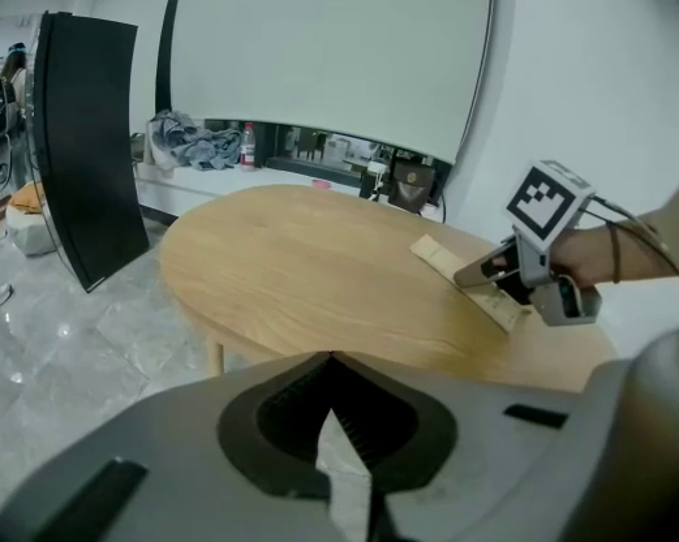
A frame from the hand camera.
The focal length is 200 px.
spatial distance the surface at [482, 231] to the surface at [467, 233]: 200 mm
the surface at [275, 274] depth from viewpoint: 217 mm
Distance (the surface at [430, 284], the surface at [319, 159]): 1030 mm
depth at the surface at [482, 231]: 634 mm
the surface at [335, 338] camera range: 170 mm
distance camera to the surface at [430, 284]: 268 mm
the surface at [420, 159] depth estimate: 712 mm
